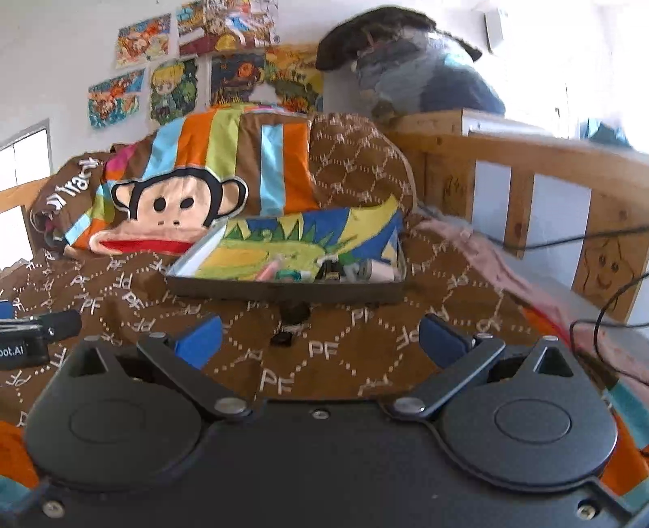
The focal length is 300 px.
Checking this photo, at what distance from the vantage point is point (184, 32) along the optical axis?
1.607 m

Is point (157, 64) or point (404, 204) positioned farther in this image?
point (157, 64)

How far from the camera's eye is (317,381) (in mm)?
317

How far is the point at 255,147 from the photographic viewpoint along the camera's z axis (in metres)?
0.954

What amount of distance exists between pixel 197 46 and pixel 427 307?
7.538ft

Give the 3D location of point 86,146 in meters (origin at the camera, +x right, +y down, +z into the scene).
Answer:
(-1.934, -0.947, 1.798)

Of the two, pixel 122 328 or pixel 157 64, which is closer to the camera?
pixel 122 328

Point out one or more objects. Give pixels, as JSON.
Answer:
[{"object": "wooden-railed bed", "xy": [519, 163]}, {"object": "pink tube", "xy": [269, 269]}]

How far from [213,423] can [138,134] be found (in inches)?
98.17

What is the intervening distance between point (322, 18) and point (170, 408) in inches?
95.76

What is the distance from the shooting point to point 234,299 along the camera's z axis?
1.627 feet

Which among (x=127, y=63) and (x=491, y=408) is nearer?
(x=491, y=408)

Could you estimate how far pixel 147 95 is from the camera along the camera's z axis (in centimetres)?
178.4

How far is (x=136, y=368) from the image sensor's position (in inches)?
3.04

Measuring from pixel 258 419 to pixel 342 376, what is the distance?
284 millimetres

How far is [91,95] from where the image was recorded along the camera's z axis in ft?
5.467

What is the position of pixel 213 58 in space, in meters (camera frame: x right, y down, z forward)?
(-0.793, -1.456, 1.725)

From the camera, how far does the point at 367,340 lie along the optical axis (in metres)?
0.387
